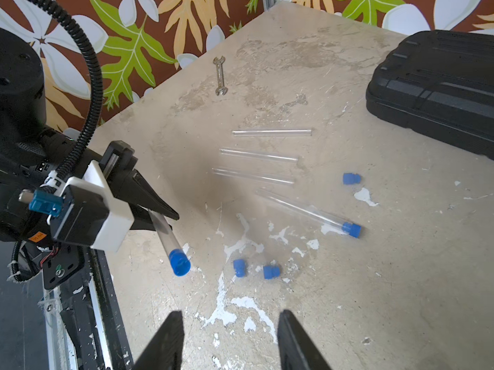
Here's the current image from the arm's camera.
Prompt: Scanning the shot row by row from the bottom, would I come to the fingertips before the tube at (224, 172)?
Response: Yes.

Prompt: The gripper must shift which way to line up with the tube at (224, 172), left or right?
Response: Left.

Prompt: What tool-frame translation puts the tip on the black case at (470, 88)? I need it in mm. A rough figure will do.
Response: Right 298 mm, then up 67 mm, then forward 251 mm.

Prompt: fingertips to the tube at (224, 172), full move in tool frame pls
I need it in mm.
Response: Left 11 mm, then down 71 mm, then forward 332 mm.

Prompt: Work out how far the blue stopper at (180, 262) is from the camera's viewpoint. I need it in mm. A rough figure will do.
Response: ~210 mm.

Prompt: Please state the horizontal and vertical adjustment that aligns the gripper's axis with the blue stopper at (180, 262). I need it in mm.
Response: Left 45 mm, then down 59 mm.

